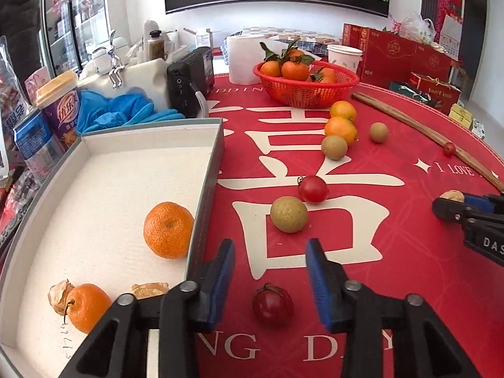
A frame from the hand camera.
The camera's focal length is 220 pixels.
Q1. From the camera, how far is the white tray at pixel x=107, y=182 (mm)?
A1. 188

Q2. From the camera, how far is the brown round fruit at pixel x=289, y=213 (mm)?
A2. 143

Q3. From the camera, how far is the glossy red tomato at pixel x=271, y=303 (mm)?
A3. 106

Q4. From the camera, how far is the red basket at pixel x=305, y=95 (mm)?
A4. 271

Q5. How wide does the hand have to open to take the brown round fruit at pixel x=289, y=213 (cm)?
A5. 2.6

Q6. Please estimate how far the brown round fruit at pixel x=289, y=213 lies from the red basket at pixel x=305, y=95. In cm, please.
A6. 19.5

